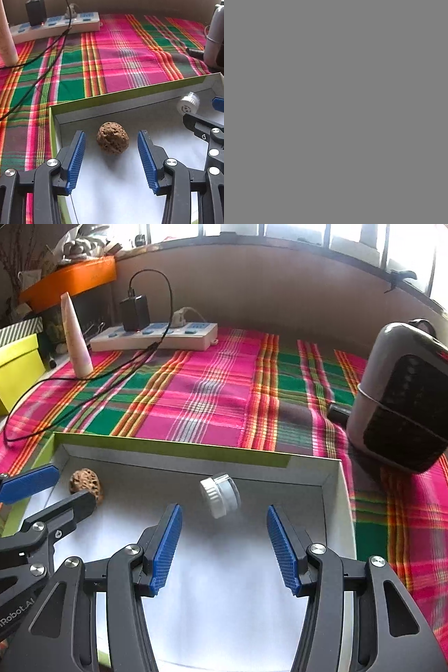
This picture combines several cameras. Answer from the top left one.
Jaw opening for the brown walnut at <112, 141>? In cm, please. 2.8 cm
Which is nearer in depth, the jar at <188, 102> or the brown walnut at <112, 141>? The brown walnut
So how far is the shallow green-rimmed box at <125, 95> from the brown walnut at <112, 141>? In cm, please. 5.3 cm
I'd like to know the distance between the cream tube at <1, 29> and the jar at <188, 102>. In cm, please. 30.3 cm
